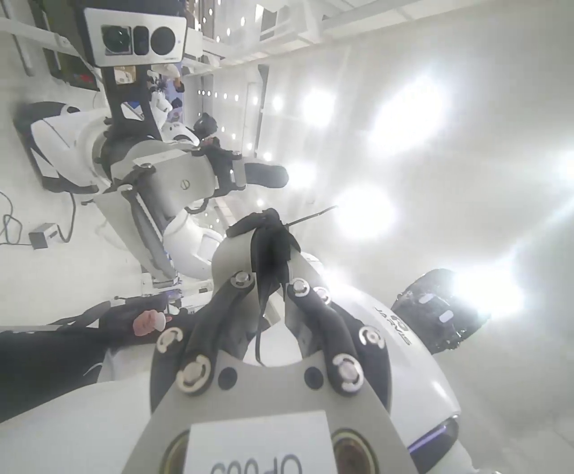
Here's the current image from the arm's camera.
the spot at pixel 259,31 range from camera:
479 cm.
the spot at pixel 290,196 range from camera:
526 cm.
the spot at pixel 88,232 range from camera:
239 cm.
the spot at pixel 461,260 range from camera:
309 cm.
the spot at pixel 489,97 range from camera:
270 cm.
